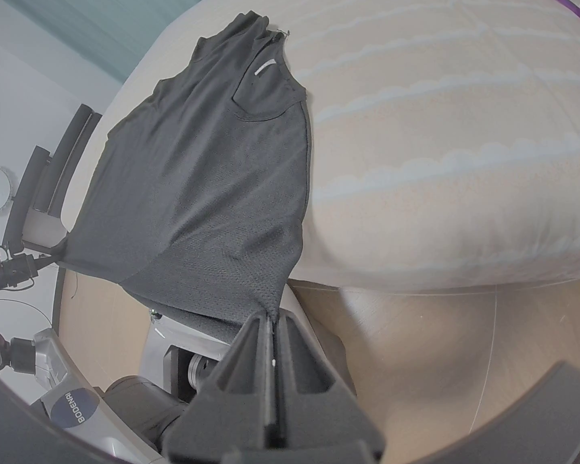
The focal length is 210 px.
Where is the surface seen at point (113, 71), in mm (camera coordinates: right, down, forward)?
(-1912, -1720, 1372)

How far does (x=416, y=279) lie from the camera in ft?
0.54

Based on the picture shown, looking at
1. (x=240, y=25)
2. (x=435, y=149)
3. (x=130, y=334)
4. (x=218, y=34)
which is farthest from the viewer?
(x=130, y=334)

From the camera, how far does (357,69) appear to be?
0.552 feet

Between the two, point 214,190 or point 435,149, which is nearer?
point 435,149

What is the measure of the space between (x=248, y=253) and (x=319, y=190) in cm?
7.0

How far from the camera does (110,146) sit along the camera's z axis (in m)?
0.38

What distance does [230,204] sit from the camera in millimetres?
179

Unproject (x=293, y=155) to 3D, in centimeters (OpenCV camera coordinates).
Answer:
(0.3, -6.2, 16.3)

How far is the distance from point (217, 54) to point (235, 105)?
189mm

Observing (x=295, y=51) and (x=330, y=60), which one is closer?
(x=330, y=60)

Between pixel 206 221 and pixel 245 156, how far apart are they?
0.07 meters

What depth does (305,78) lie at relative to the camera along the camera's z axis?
0.631ft

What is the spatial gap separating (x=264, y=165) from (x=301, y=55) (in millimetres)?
167

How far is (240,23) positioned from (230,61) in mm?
125

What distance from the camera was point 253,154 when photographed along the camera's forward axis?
17.9 cm

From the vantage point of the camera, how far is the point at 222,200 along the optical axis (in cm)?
17.9

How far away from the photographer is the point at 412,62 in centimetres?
14.4

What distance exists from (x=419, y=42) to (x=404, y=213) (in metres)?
0.19

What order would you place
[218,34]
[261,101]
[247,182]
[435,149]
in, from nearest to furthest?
[435,149], [247,182], [261,101], [218,34]

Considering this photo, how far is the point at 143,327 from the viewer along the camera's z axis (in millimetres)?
814

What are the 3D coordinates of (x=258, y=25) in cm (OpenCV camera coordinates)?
(-4.0, -31.5, 22.6)
